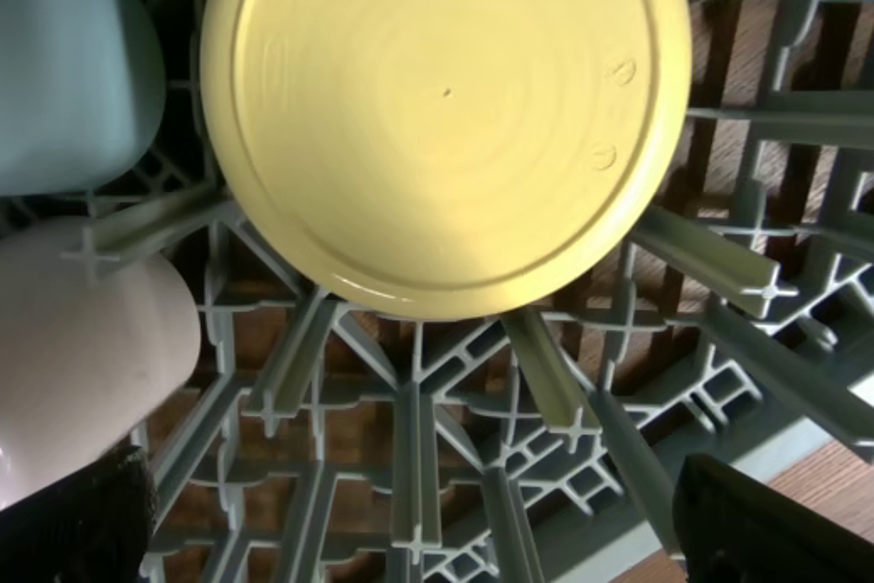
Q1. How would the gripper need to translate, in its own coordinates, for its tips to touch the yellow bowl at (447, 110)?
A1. 0.7 centimeters to the right, 5.6 centimeters up and 4.0 centimeters forward

